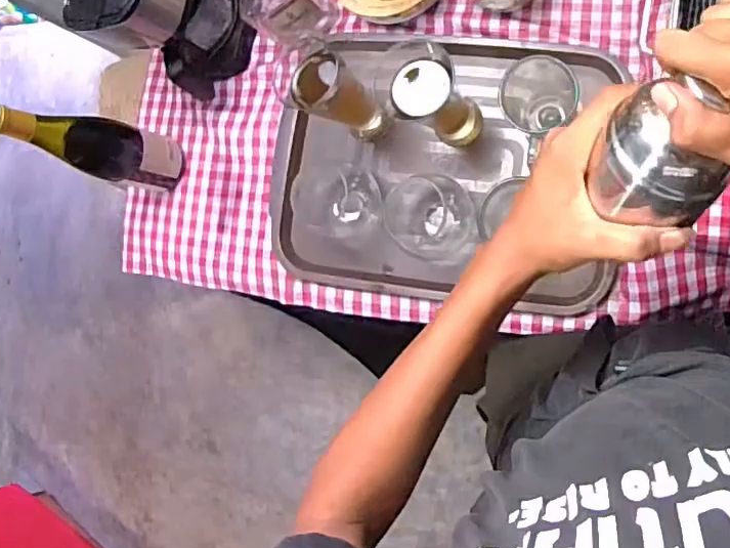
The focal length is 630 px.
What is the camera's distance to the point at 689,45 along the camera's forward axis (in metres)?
0.25

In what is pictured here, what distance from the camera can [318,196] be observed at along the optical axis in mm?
756

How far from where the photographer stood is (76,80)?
1846 millimetres

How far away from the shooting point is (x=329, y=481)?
417 millimetres

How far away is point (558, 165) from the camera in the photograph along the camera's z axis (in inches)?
13.71

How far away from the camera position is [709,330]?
433 millimetres

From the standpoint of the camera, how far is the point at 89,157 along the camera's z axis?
2.482ft

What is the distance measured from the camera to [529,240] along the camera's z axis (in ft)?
1.21

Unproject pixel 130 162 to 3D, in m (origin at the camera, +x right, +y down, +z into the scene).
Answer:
(-0.316, -0.131, 0.778)

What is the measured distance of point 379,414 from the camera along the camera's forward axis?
40.2cm

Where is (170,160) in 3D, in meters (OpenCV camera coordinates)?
(-0.274, -0.141, 0.825)

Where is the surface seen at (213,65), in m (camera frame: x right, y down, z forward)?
(-0.223, -0.267, 0.815)
